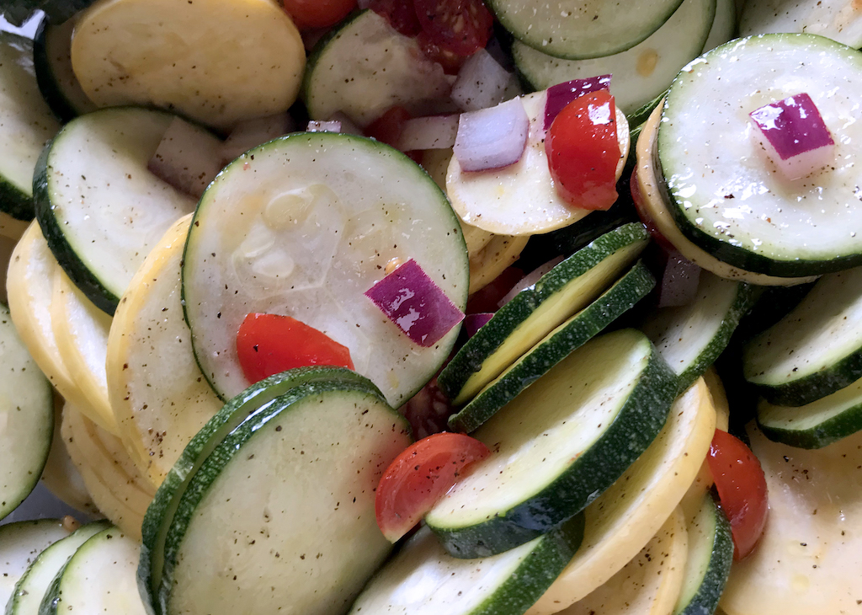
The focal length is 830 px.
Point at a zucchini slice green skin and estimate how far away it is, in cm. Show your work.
Pixel: (577, 471)
Opposite edges: (453, 555), (670, 369)
Apparent size = √((670 - 453)² + (555 - 369)²) = 286 px
True size ≈ 4.6 cm
Depth = focal length · true size / apparent size = 830 · 4.6 / 286 = 13.3 cm
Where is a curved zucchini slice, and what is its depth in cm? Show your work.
Pixel: (320, 254)
Opposite edges: (183, 264), (462, 244)
Apparent size = √((462 - 183)² + (264 - 244)²) = 280 px
True size ≈ 5.3 cm
Depth = focal length · true size / apparent size = 830 · 5.3 / 280 = 15.7 cm
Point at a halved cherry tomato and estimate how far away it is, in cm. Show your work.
Pixel: (740, 490)
Opposite edges: (726, 431), (750, 552)
Apparent size = √((750 - 726)² + (552 - 431)²) = 123 px
True size ≈ 2.2 cm
Depth = focal length · true size / apparent size = 830 · 2.2 / 123 = 14.8 cm
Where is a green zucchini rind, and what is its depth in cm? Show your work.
Pixel: (554, 349)
Opposite edges: (453, 428), (649, 273)
Apparent size = √((649 - 453)² + (428 - 273)²) = 250 px
True size ≈ 4.3 cm
Depth = focal length · true size / apparent size = 830 · 4.3 / 250 = 14.3 cm
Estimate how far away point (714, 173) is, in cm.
14.7
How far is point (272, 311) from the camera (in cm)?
15.4
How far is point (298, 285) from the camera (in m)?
0.16
